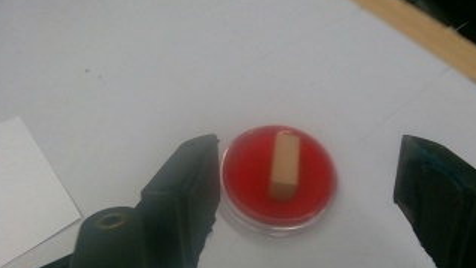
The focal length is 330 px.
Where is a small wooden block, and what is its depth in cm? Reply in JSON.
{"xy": [285, 166], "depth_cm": 19.3}
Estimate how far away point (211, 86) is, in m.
0.273
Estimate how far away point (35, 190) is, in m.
0.201
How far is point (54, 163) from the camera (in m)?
0.213
